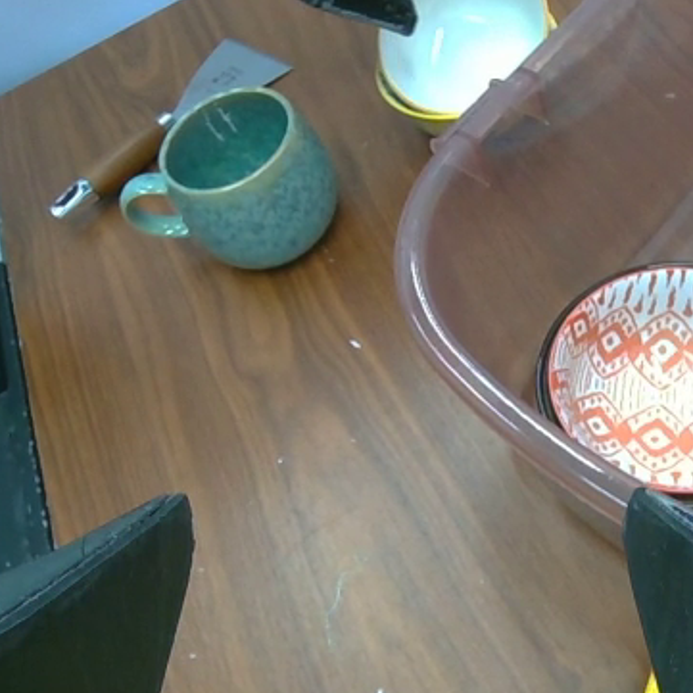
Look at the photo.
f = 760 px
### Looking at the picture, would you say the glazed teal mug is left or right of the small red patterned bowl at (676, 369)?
Left

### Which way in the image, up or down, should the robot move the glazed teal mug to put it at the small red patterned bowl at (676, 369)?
Down

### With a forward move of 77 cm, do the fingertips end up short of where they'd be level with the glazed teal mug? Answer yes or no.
No

